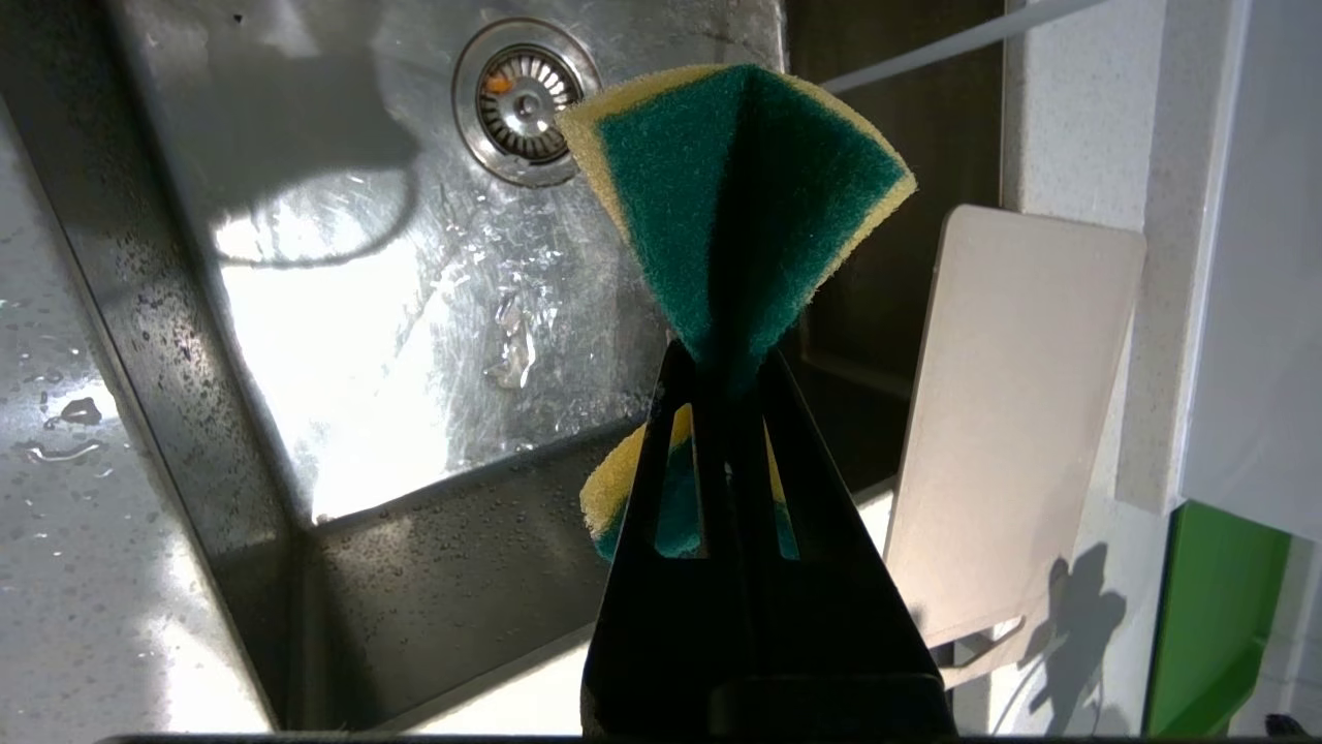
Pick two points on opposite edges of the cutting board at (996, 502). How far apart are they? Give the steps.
Actual size: about 36.6 cm
Edge pixels: (965, 680), (1047, 218)
Apparent size = sqrt((1047 - 965)^2 + (680 - 218)^2) = 469 px
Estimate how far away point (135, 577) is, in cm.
23.3
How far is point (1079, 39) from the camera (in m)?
0.45
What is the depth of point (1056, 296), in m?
0.49
